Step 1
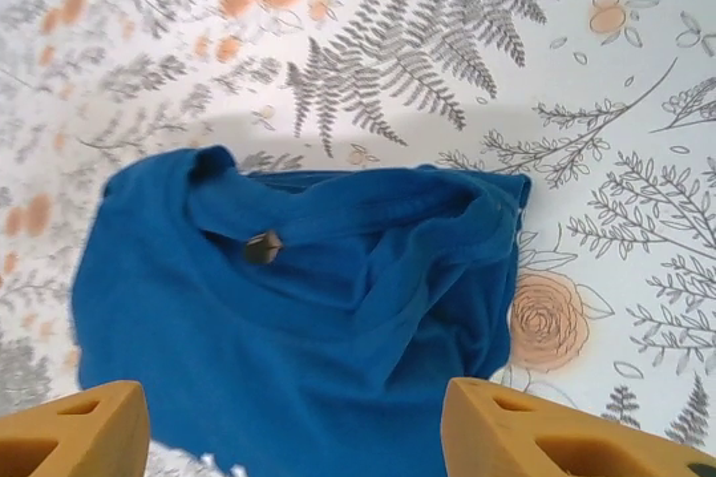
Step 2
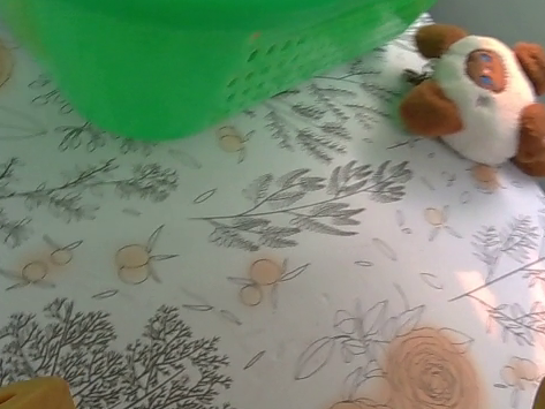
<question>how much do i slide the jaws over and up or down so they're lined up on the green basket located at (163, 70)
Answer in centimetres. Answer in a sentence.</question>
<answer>The offset is 4.0 cm to the left and 5.7 cm up.</answer>
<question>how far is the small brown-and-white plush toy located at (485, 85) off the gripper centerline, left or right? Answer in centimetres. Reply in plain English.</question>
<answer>For the small brown-and-white plush toy located at (485, 85): 8.8 cm to the right.</answer>
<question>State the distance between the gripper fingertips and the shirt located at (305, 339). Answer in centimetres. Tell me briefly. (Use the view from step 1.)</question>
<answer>Distance is 11.2 cm.</answer>
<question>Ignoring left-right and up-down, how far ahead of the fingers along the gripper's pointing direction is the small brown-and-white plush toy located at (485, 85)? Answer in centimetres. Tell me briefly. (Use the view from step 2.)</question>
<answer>15.8 cm.</answer>
